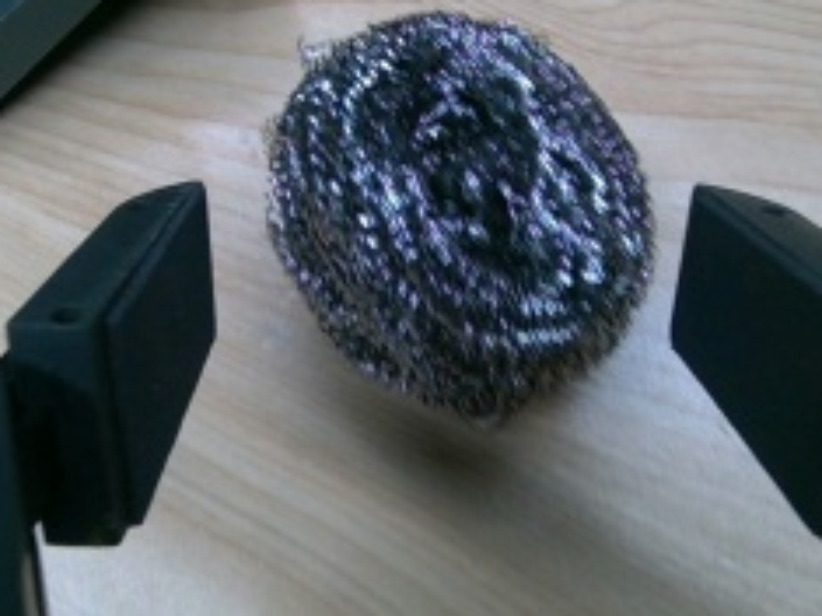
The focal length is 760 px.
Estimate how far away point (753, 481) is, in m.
0.131
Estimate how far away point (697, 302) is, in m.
0.098
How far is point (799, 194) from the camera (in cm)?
15.5
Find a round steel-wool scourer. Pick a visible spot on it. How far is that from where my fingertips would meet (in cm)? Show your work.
Where the fingertips would meet: pixel (443, 254), depth: about 11.2 cm
Round steel-wool scourer: pixel (459, 215), depth: about 10.9 cm
Forward = object depth - fingertip depth = 10.9 - 11.2 = -0.3 cm
Right of the fingertips: about 0.2 cm
Down from the fingertips: about -0.6 cm
Distance = sqrt(forward^2 + right^2 + down^2) = sqrt((-0.3)^2 + 0.2^2 + (-0.6)^2) = 0.7 cm
